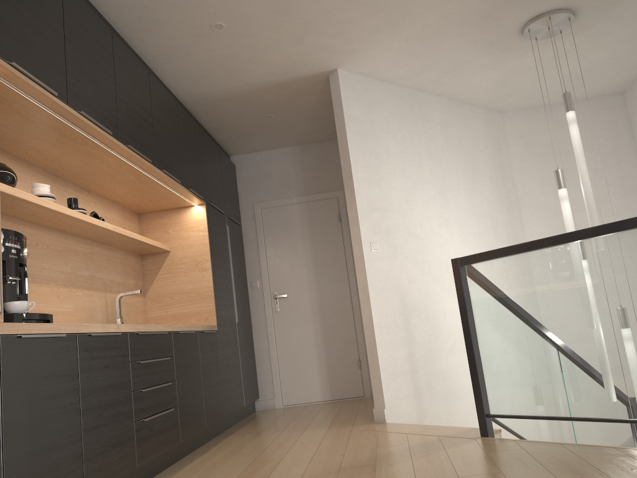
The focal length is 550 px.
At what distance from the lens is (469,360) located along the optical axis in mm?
3124

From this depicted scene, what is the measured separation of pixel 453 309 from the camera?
4.60 metres

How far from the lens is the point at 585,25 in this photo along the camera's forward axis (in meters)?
4.17

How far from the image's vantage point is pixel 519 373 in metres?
2.91

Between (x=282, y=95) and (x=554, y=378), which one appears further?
(x=282, y=95)

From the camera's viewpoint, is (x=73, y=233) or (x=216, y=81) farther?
(x=216, y=81)

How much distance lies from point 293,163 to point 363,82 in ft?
5.37

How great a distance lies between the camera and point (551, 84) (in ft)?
17.1

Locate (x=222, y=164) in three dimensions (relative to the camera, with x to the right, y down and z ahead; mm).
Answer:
(-950, -735, 5455)

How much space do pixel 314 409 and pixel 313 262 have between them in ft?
4.87

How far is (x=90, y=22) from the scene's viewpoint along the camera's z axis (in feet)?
9.93

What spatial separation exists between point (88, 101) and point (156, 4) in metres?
0.82

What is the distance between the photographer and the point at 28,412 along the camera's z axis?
2.06m

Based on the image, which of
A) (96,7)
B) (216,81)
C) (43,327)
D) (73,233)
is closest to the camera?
(43,327)

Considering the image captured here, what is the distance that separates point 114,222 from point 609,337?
344cm

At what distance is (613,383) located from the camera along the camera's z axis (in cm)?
254

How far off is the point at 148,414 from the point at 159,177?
5.29 feet

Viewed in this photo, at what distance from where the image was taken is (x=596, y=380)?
8.53 feet

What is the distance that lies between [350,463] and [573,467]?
1063 mm

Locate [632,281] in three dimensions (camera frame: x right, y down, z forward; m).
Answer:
(1.41, 0.19, 2.48)

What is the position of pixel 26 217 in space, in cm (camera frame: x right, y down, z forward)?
(-164, -12, 309)

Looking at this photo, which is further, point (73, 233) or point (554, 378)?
point (73, 233)

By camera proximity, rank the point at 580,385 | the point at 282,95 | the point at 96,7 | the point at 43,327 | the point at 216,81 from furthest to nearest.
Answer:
the point at 282,95
the point at 216,81
the point at 96,7
the point at 580,385
the point at 43,327
